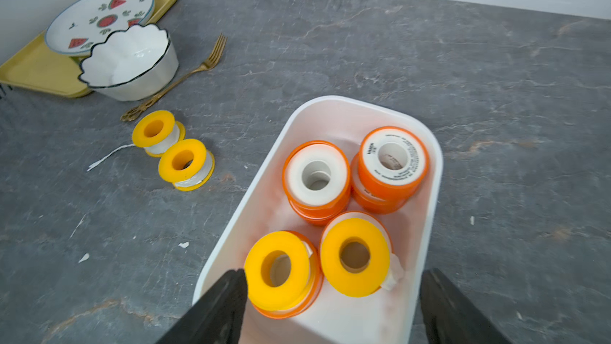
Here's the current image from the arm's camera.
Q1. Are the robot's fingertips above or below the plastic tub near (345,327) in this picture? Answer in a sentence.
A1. The robot's fingertips appear above the plastic tub near (345,327) in the picture.

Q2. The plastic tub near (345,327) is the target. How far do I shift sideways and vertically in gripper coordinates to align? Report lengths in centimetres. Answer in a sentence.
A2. Aligning the claw with the plastic tub near (345,327) in the gripper frame takes 1.1 cm right and 15.4 cm down.

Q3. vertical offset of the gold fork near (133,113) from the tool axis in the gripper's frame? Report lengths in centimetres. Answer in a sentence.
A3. For the arm to point straight at the gold fork near (133,113), its up/down shift in the gripper's own frame is 4.4 cm down.

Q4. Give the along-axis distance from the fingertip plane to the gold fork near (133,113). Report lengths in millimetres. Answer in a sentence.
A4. The gold fork near (133,113) lies ahead of the gripper tips, along the gripper axis, by 292 mm.

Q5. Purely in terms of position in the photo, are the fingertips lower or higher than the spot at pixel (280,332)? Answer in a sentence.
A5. In the photo, the fingertips appear higher than the spot at pixel (280,332).

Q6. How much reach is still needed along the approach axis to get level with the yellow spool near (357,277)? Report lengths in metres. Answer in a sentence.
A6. The gripper's remaining advance to be level with the yellow spool near (357,277) is 0.069 m.

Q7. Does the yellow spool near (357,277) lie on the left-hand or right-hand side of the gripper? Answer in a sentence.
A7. In the photo, the yellow spool near (357,277) is found to the right of the gripper.

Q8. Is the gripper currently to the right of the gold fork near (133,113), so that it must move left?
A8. yes

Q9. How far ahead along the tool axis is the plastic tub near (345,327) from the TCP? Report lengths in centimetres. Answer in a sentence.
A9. Ignoring sideways offset, the plastic tub near (345,327) is ahead of the fingertips along the tool axis by 6.6 cm.

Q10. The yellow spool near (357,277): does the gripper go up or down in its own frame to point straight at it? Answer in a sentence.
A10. In the tool frame, the vertical direction toward the yellow spool near (357,277) is down.

